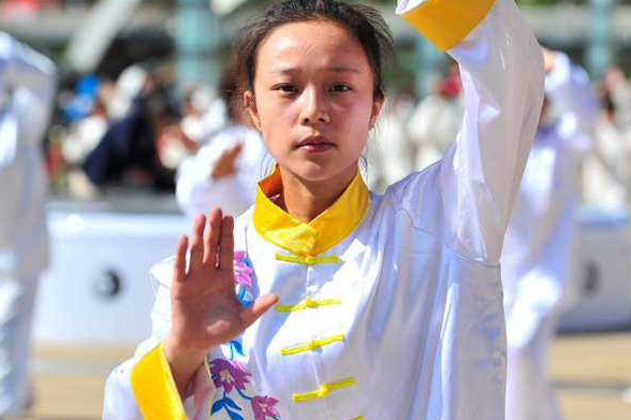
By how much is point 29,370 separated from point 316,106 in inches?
362

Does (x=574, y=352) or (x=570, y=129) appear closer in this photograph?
(x=570, y=129)

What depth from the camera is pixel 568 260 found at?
496 inches

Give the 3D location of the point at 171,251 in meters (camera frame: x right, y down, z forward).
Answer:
(-0.88, 0.26, 16.83)

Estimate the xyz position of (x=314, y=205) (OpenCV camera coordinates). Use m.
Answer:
(0.00, -0.01, 4.84)

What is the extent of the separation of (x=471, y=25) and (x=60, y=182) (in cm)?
2743

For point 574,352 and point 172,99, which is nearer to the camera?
point 574,352

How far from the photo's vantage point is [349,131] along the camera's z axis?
471cm

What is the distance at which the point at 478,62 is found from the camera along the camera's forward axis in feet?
15.0

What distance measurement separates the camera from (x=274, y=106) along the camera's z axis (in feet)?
15.5

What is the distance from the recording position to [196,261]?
4410 millimetres

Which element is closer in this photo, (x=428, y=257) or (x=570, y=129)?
(x=428, y=257)

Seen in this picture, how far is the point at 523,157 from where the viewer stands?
4.73 metres

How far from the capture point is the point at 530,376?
12.0m

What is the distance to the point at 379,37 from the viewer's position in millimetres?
4983

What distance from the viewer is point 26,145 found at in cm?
1336

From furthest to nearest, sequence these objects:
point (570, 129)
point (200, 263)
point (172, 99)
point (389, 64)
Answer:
point (172, 99) → point (570, 129) → point (389, 64) → point (200, 263)

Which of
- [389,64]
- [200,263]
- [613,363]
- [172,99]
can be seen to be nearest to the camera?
[200,263]

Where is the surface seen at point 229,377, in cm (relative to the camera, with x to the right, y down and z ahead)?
(-15, 29, 473)

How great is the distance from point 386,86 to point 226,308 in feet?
3.09

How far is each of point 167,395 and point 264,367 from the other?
308 millimetres

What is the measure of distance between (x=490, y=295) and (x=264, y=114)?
1.67ft

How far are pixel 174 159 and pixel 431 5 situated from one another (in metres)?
22.0
